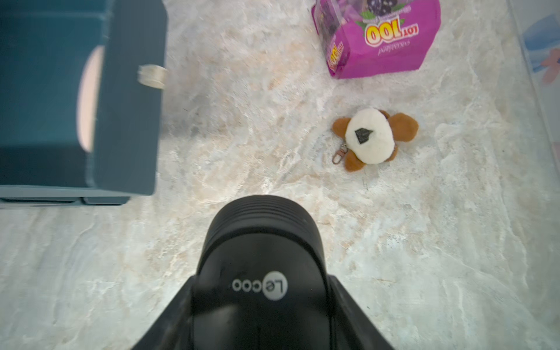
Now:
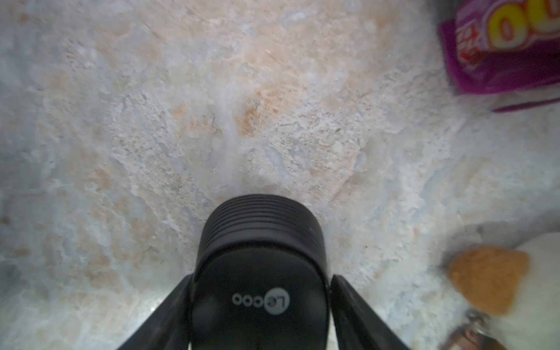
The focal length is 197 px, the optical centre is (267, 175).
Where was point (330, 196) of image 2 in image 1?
[294, 108]
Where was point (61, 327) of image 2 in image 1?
[208, 146]
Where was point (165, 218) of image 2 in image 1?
[245, 113]
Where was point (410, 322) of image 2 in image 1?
[322, 148]
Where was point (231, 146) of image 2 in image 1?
[265, 94]
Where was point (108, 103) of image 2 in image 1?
[232, 83]
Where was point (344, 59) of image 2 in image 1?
[299, 71]
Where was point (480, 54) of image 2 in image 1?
[332, 68]
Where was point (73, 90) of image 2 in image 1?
[223, 80]
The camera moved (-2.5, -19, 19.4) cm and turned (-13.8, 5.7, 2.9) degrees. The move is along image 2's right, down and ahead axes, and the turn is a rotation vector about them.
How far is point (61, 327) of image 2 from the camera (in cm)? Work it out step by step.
In image 1: (208, 146)
Lens distortion: small, but non-square pixels can throw off triangulation
Depth ≈ 10.4 cm
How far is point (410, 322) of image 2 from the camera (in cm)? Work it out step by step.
In image 1: (322, 148)
Lens distortion: small, but non-square pixels can throw off triangulation
Depth ≈ 10.5 cm
